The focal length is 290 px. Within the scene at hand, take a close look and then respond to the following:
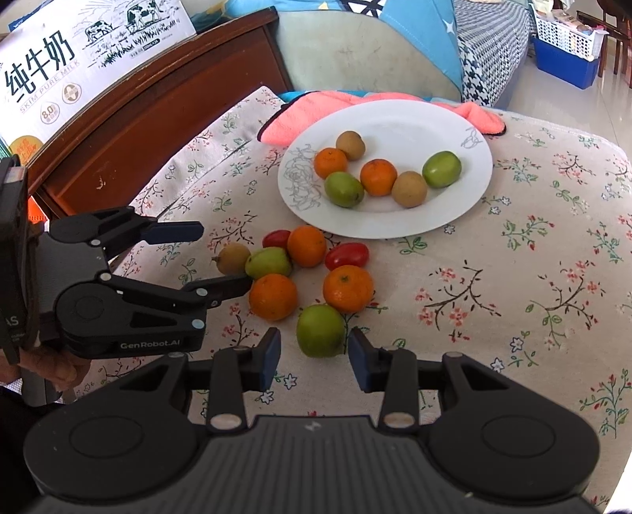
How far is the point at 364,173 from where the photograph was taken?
227mm

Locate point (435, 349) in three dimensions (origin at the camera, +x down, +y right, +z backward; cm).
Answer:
(5.0, 7.4, -16.0)

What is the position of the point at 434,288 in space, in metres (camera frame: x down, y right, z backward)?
(0.015, 0.081, -0.181)

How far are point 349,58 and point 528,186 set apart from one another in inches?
13.48

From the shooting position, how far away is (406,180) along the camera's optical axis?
209 millimetres

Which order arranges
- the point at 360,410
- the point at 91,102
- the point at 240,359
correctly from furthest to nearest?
the point at 91,102 → the point at 360,410 → the point at 240,359

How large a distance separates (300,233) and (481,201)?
6.00 inches

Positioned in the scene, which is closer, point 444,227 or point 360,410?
point 360,410

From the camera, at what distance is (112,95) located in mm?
259

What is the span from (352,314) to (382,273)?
3.5 centimetres

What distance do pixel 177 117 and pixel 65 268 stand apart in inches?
12.29

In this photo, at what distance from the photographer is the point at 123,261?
0.317 meters

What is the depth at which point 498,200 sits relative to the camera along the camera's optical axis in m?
0.207

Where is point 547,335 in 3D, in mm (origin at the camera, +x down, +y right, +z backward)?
(44, 149, -137)

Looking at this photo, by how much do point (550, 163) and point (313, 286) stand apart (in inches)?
10.69

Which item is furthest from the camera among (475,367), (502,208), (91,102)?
(91,102)

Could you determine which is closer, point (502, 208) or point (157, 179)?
point (502, 208)

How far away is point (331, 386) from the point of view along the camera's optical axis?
0.544 feet

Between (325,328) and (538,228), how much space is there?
0.606 feet

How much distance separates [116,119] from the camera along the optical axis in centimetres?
28.8

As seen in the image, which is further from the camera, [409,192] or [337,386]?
[409,192]

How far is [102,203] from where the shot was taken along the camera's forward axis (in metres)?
0.323

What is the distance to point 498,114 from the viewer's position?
0.914ft
